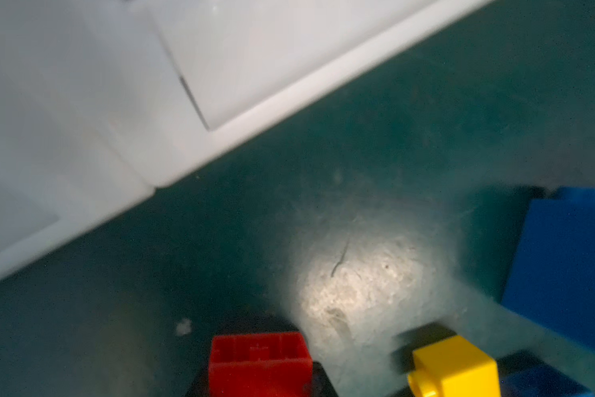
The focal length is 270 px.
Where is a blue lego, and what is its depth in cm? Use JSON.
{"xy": [576, 286], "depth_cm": 8.2}
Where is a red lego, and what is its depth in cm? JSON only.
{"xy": [260, 367], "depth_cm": 7.8}
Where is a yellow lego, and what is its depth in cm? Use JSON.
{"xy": [453, 379], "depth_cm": 9.1}
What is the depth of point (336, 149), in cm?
8.8
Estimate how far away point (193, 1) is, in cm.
7.4
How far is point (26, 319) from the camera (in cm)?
9.0
